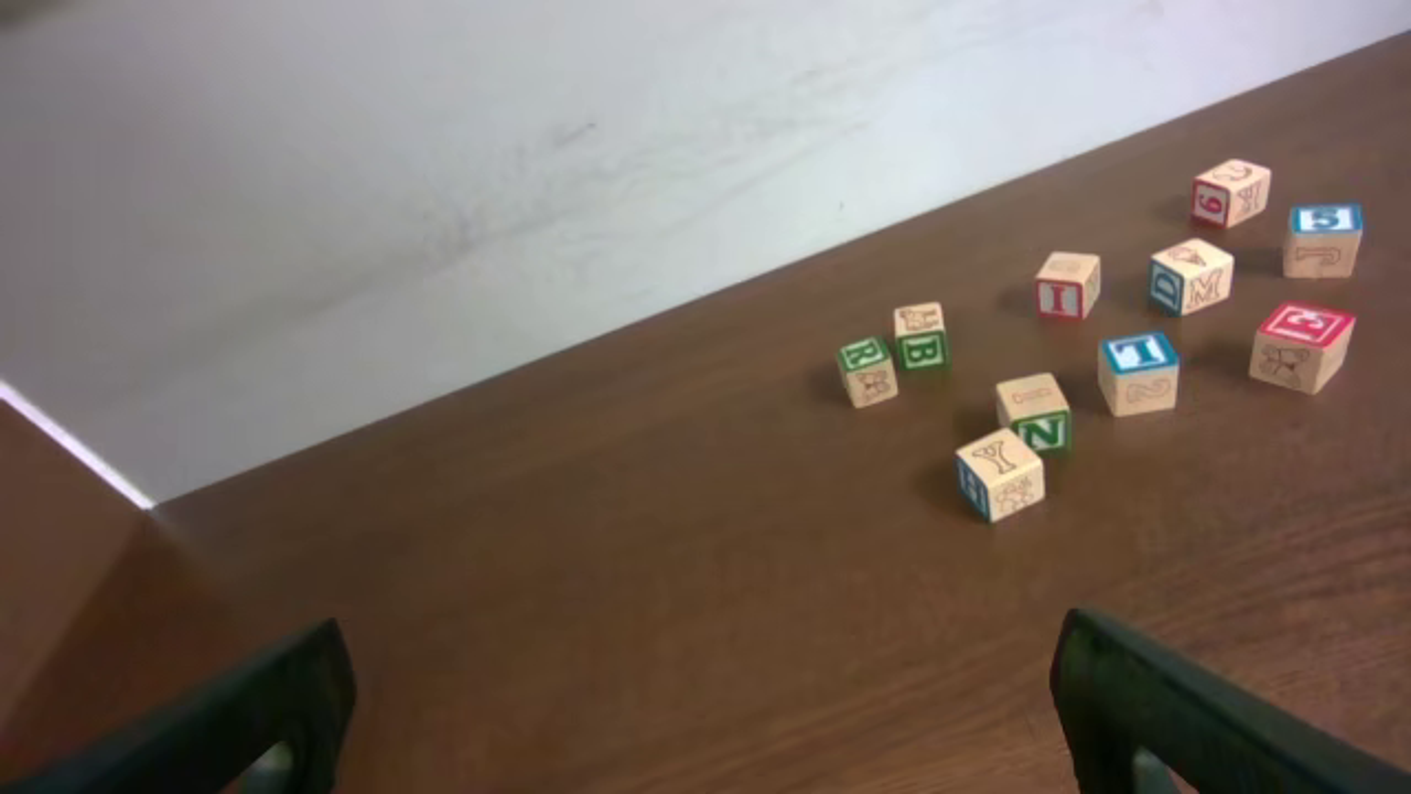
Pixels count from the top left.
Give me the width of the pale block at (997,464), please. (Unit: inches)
~1.7 inches
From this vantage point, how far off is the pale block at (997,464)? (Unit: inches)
~14.0 inches
